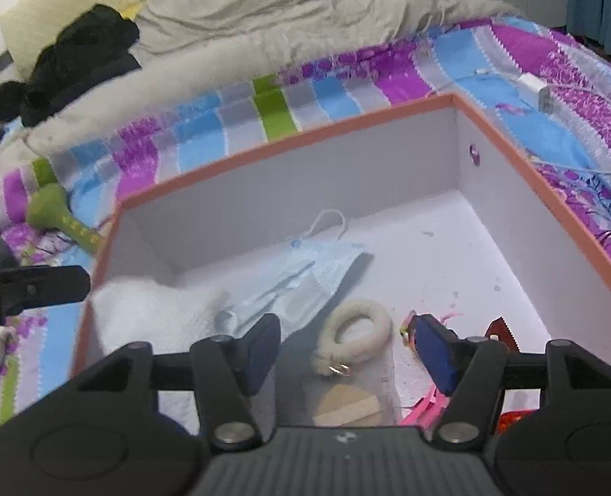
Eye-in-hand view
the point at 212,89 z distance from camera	59.9 centimetres
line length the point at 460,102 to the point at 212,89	44.6 centimetres
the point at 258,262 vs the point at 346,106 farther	the point at 346,106
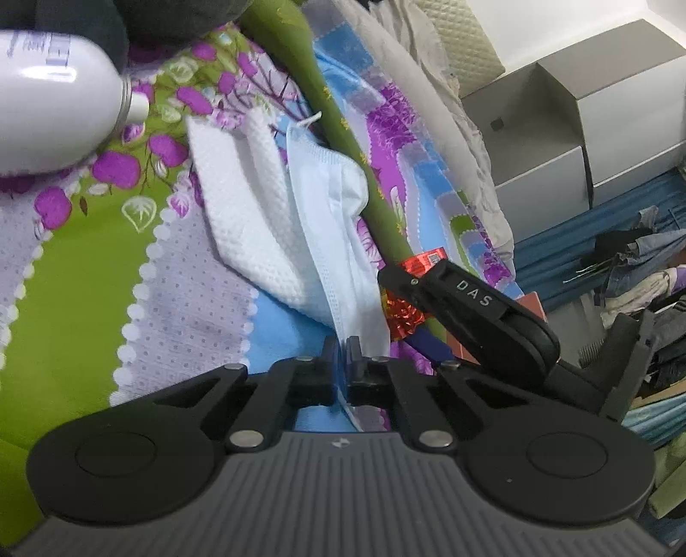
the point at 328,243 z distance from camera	18.7 centimetres
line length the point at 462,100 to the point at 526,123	50.2 centimetres
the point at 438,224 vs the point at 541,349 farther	the point at 438,224
